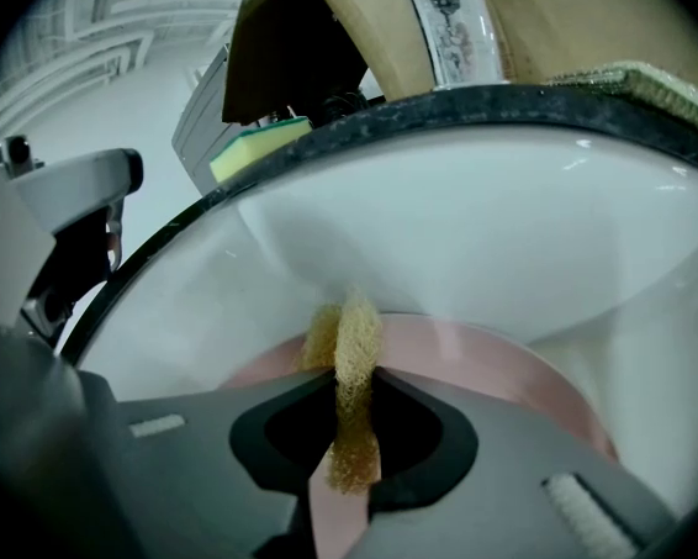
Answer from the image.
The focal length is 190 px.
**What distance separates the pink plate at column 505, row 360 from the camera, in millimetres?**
It's about 94 millimetres away.

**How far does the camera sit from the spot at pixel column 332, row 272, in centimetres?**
15 centimetres, roughly.

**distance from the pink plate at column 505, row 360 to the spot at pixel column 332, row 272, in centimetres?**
~14 centimetres

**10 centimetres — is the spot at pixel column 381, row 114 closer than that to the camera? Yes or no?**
yes

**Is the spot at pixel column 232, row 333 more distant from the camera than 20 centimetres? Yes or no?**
no

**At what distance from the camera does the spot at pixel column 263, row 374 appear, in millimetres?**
Its depth is about 124 millimetres.

